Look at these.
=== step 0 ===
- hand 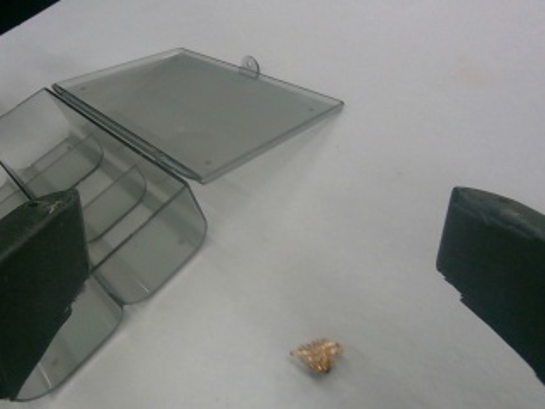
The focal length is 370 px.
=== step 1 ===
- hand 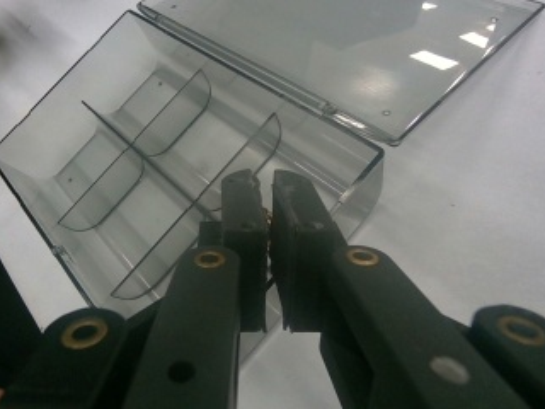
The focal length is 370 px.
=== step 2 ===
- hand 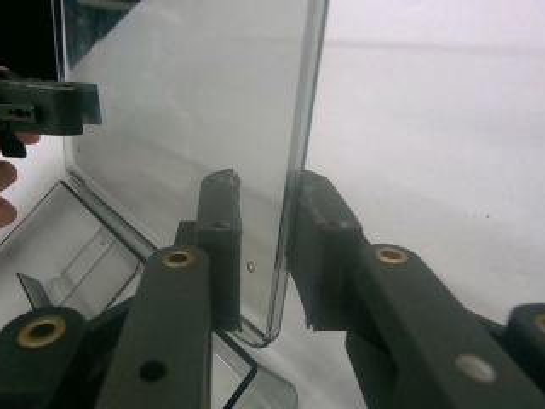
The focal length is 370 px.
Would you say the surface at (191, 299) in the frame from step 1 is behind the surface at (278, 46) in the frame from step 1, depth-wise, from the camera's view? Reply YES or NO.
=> NO
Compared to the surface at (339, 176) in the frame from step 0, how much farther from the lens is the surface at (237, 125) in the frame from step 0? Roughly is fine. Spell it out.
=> Four centimetres
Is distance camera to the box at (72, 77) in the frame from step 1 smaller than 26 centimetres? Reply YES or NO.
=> YES
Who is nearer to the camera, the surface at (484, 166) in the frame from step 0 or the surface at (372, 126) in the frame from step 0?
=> The surface at (484, 166) in the frame from step 0
